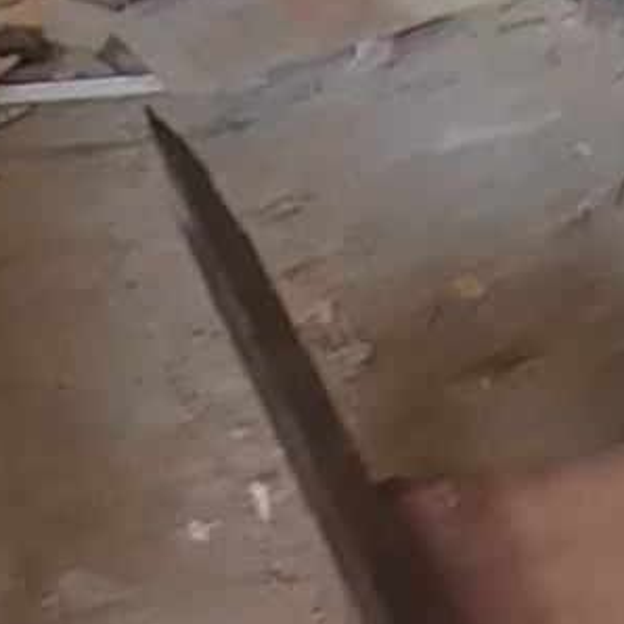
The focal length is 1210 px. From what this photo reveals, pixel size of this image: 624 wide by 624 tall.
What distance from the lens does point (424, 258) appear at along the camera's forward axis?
896 millimetres

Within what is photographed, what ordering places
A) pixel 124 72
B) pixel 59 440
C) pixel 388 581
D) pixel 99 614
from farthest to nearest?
1. pixel 124 72
2. pixel 59 440
3. pixel 99 614
4. pixel 388 581

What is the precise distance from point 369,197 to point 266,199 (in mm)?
79

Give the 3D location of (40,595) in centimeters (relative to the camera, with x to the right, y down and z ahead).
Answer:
(-16.2, 16.9, 73.3)

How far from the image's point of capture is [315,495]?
48.8cm

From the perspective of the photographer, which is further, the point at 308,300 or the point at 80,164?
the point at 80,164

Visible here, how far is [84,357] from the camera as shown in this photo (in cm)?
83.9

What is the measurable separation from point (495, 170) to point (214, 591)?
16.17 inches

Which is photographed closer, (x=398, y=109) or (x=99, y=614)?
(x=99, y=614)

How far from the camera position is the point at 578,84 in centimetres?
101.6

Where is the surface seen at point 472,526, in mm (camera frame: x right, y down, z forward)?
(66, 88, 509)

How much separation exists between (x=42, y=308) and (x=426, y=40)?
0.411 m

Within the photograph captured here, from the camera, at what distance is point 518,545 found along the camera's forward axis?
19.92 inches

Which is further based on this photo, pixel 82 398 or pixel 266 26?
pixel 266 26

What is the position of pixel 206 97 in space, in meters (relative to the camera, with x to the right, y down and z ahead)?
(-0.089, -0.181, 1.011)

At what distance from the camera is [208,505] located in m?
0.758

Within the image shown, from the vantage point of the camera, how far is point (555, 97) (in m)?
0.999

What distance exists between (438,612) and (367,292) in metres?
0.417

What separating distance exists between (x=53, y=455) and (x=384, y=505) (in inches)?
13.75

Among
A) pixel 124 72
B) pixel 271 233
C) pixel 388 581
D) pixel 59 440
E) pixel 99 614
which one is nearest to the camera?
pixel 388 581

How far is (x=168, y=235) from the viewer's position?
35.13 inches

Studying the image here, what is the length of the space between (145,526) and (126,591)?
43mm

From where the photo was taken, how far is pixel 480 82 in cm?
100.5
